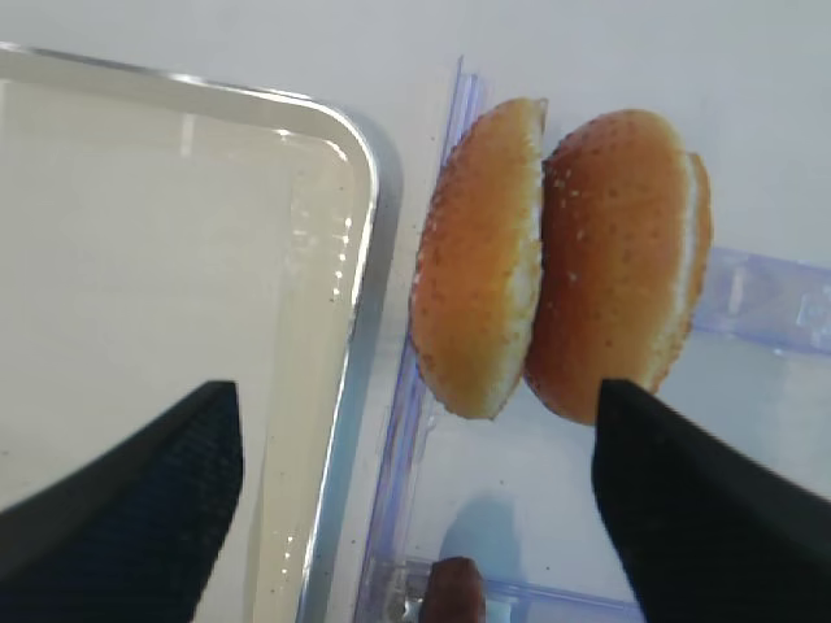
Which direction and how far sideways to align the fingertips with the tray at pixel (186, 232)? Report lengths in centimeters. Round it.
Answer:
It comes to 9 centimeters left.
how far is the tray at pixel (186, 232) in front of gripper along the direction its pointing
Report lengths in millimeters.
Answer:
134 millimeters or so.
